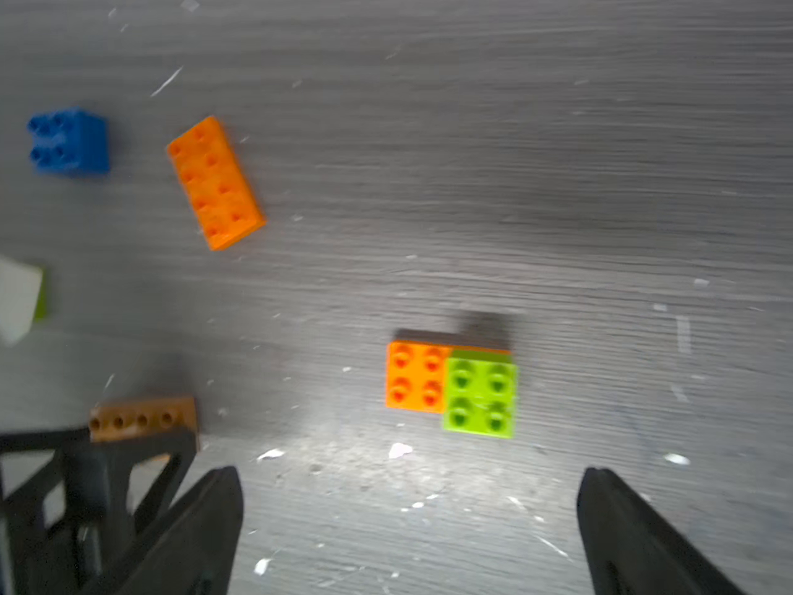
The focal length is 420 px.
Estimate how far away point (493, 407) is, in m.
0.186
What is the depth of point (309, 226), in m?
0.234
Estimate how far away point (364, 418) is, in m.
0.228
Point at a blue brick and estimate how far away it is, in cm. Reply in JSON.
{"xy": [70, 148], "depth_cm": 24.0}
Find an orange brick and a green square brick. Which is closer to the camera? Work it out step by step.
Orange brick: at (214, 182), depth ≈ 23.1 cm
Green square brick: at (482, 373), depth ≈ 18.7 cm
Depths: 18.7 < 23.1
Answer: green square brick
